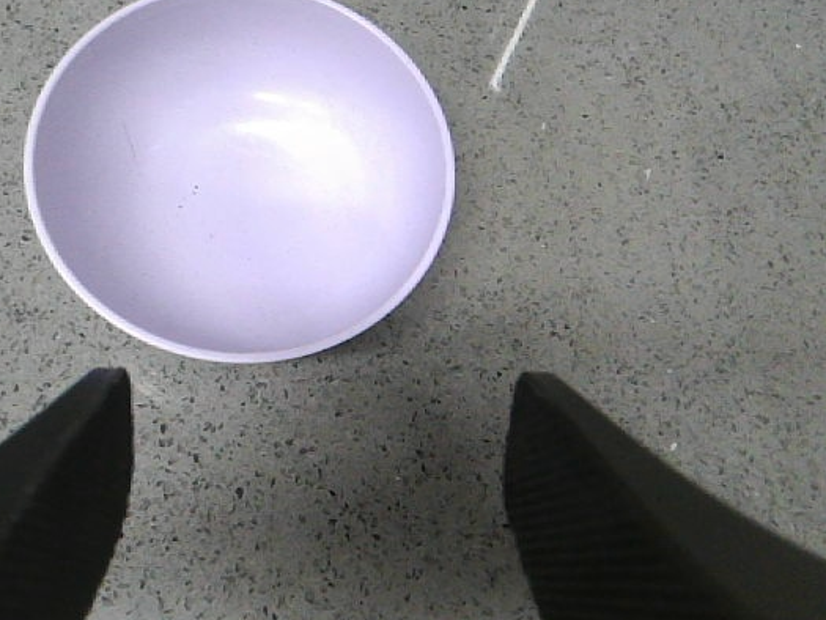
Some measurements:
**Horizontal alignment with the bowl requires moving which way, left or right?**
left

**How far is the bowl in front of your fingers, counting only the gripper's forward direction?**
180 millimetres

